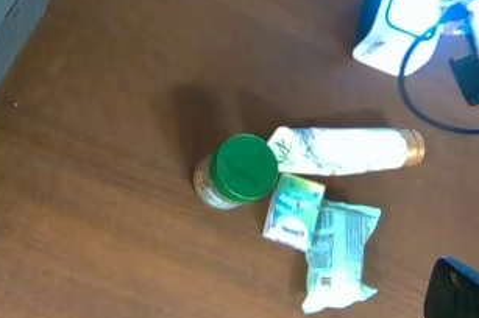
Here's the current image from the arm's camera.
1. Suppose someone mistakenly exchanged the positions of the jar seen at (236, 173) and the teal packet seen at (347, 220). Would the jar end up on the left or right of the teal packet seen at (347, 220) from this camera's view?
Right.
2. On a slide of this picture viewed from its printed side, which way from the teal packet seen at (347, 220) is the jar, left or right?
Left.
